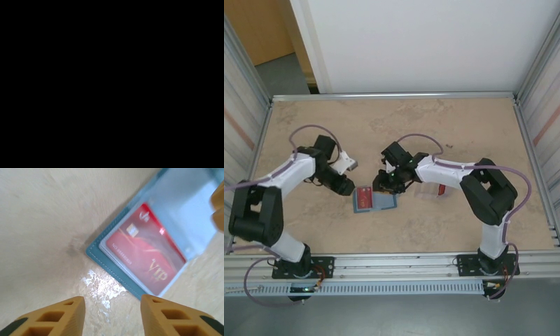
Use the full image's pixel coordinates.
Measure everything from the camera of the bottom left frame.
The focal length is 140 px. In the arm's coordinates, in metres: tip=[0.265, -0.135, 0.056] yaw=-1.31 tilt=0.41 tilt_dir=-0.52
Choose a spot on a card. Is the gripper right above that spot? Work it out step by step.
Card: at (145, 259)
Where the gripper would land: (98, 277)
Offset right in the picture ~ 0.045 m
Offset up in the picture ~ 0.019 m
Picture right, in the arm's axes = (cos(yaw), sin(yaw)) = (cos(-1.31), sin(-1.31)) = (0.258, -0.966)
Picture up, in the arm's axes = (-sin(yaw), cos(yaw)) = (0.966, 0.258)
Move = offset right * picture right + offset up * picture up = 0.045 * (0.258, -0.966) + 0.019 * (0.966, 0.258) = (0.030, -0.039) m
Goal = tip + move = (0.265, -0.135) + (0.030, -0.039) = (0.295, -0.174) m
Distance to move = sqrt(0.030**2 + (-0.039)**2) = 0.049 m
Lined up (within 0.02 m)? 0.049 >= 0.02, so no
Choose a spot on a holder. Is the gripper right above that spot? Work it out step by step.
Holder: at (93, 253)
Where the gripper would land: (98, 277)
Offset right in the picture ~ -0.004 m
Offset up in the picture ~ 0.026 m
Picture right, in the arm's axes = (cos(yaw), sin(yaw)) = (cos(-1.31), sin(-1.31)) = (0.258, -0.966)
Picture up, in the arm's axes = (-sin(yaw), cos(yaw)) = (0.966, 0.258)
Move = offset right * picture right + offset up * picture up = -0.004 * (0.258, -0.966) + 0.026 * (0.966, 0.258) = (0.024, 0.011) m
Goal = tip + move = (0.265, -0.135) + (0.024, 0.011) = (0.289, -0.124) m
Distance to move = sqrt(0.024**2 + 0.011**2) = 0.026 m
Lined up (within 0.02 m)? 0.026 >= 0.02, so no
